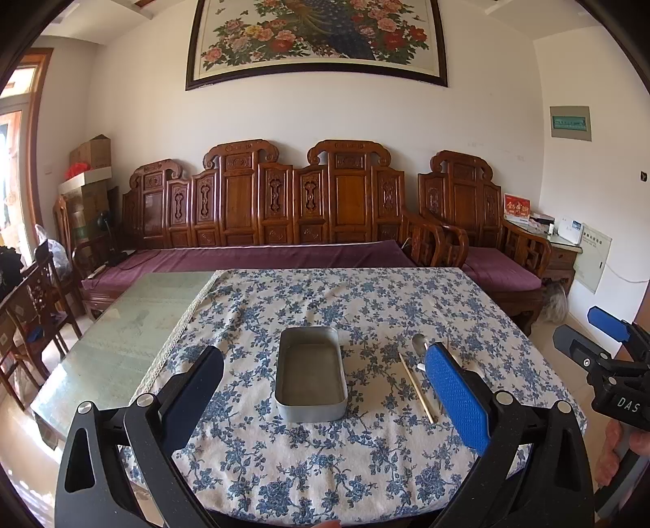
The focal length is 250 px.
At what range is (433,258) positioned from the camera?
104.6 centimetres

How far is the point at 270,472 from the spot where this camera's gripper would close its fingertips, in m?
0.32

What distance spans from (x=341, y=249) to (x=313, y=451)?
3.903 ft

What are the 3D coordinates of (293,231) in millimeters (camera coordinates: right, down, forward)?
(-191, -279, 1531)

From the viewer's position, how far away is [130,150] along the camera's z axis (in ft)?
4.36

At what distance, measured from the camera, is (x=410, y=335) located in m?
0.59

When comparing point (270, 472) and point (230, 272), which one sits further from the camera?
point (230, 272)

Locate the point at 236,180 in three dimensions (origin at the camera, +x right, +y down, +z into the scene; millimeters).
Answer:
(-567, -618, 1456)

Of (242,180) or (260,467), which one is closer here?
(260,467)

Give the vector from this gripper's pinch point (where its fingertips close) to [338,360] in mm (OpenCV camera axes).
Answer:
(30, 144, 383)

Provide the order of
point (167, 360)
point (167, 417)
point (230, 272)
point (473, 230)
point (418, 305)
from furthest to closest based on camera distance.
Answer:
point (473, 230), point (230, 272), point (418, 305), point (167, 360), point (167, 417)

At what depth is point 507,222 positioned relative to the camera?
141.1 centimetres

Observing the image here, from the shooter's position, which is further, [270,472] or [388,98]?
[388,98]

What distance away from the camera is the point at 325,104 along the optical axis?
131.9cm

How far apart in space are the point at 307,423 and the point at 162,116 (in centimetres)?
203.9

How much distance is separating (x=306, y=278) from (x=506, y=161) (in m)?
1.80

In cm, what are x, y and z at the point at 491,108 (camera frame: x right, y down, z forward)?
(125.6, -126.8, 124.1)

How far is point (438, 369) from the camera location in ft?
0.32

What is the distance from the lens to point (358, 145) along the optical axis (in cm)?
139.4

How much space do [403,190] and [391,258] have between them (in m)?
0.50

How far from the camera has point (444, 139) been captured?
1389 millimetres

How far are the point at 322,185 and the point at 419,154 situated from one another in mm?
693

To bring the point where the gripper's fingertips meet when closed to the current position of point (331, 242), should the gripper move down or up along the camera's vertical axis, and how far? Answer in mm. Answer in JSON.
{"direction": "up", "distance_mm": 245}

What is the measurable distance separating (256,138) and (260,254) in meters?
0.77

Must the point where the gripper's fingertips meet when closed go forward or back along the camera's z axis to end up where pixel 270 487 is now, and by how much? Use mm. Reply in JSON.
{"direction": "forward", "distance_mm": 134}

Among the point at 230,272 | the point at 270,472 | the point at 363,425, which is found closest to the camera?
the point at 270,472

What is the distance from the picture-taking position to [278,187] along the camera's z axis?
57.90 inches
